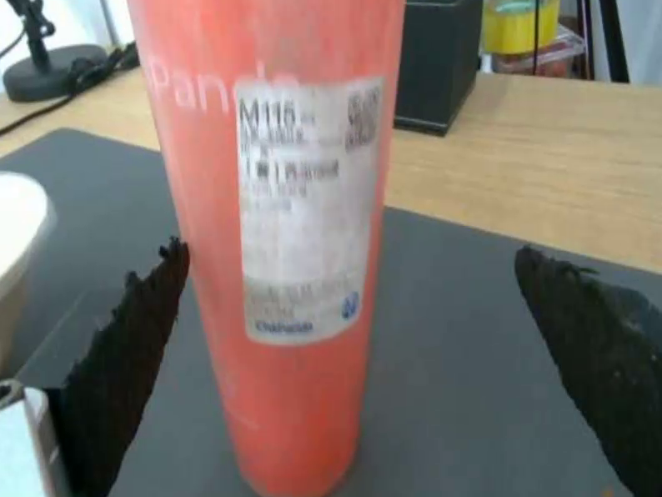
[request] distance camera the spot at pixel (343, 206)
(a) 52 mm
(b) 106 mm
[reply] (b)
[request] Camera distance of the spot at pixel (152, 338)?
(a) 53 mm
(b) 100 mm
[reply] (b)
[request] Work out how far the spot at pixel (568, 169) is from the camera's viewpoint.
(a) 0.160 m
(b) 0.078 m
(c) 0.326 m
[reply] (c)
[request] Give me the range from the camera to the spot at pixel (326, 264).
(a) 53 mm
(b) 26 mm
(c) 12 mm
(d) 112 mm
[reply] (d)
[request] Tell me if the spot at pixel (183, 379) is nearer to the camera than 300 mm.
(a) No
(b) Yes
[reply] (b)
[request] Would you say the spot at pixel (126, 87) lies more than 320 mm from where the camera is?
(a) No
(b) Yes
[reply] (b)
